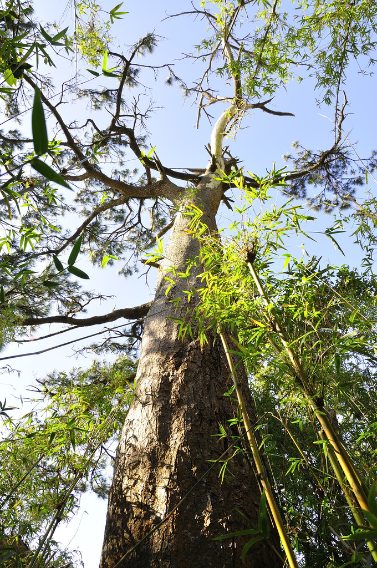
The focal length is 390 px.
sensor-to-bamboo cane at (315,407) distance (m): 2.5
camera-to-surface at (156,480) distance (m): 3.7
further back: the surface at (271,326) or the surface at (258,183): surface at (258,183)
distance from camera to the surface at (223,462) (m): 3.6
